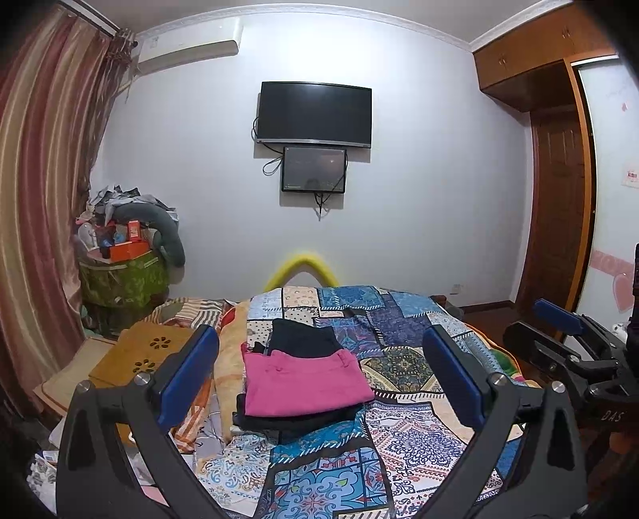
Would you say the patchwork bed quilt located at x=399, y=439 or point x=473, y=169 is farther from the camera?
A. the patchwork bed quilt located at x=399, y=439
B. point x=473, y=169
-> B
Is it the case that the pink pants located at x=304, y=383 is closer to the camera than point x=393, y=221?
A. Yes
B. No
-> A
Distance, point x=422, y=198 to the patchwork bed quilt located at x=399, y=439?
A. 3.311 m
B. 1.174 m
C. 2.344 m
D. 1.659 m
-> D
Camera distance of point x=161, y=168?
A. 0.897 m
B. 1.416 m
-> B
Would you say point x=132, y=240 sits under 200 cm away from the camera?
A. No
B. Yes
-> B
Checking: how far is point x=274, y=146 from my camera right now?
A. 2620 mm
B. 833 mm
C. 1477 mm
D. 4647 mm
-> C
